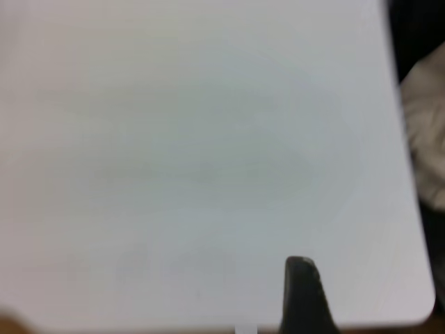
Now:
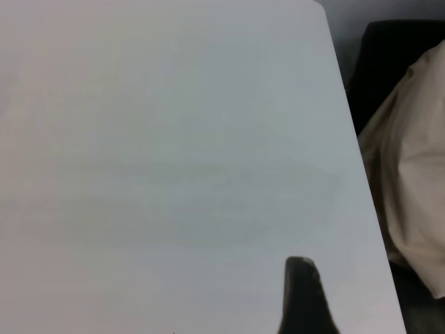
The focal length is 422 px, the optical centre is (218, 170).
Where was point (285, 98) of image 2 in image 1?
[315, 40]
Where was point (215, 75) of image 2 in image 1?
[239, 16]
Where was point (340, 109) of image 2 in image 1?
[376, 52]
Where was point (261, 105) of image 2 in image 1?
[289, 49]
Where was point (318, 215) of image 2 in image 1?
[348, 170]
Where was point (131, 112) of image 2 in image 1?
[150, 61]
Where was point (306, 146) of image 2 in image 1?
[337, 94]
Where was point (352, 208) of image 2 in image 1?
[386, 162]
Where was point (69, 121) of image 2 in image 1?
[86, 72]
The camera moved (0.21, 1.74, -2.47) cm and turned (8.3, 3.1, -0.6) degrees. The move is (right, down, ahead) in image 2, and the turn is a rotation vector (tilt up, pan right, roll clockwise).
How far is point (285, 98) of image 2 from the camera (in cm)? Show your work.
Match in image 1: (315, 40)
Lens distortion: small
Corrected for the turn = (315, 40) rotated by (-8.3, -3.1, 0.6) degrees = (289, 106)
Shift in y = 106 − 98 = 8 px, too small to triangulate
Depth ≈ 61.5 cm
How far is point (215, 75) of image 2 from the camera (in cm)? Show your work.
Match in image 1: (239, 16)
Lens distortion: small
Corrected for the turn = (239, 16) rotated by (-8.3, -3.1, 0.6) degrees = (217, 82)
Shift in y = 82 − 75 = 7 px, too small to triangulate
Depth ≈ 62.6 cm
